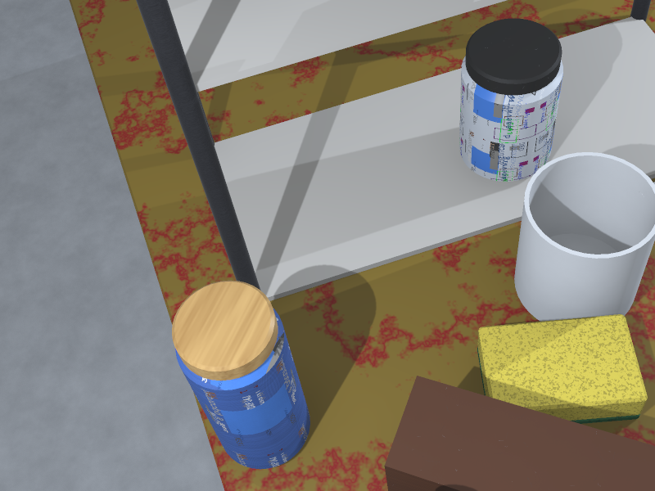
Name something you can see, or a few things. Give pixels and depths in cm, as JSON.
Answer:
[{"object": "jar", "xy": [242, 372], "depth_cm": 47.5}, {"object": "sponge", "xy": [564, 367], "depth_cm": 57.1}]

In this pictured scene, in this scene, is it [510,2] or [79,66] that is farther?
[79,66]

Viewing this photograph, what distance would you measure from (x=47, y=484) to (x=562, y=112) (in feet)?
3.257

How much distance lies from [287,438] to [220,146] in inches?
11.54

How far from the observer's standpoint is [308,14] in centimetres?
49.7

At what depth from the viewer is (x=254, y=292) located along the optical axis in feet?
1.616

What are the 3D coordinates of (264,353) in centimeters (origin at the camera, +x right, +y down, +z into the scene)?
(-3.5, 5.9, 47.6)

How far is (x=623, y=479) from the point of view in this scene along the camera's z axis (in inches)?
18.47

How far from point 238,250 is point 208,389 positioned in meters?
0.130

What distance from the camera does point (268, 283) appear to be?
66.5 centimetres

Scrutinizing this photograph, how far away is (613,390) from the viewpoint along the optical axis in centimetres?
55.9

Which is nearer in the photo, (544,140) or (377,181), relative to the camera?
(544,140)

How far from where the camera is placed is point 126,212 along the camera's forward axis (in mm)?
1628

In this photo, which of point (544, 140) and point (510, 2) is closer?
point (544, 140)

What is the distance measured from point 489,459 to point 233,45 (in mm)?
272

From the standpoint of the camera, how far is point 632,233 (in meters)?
0.617

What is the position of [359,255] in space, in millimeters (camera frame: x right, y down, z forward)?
(24, 8, 671)

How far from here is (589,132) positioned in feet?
2.348
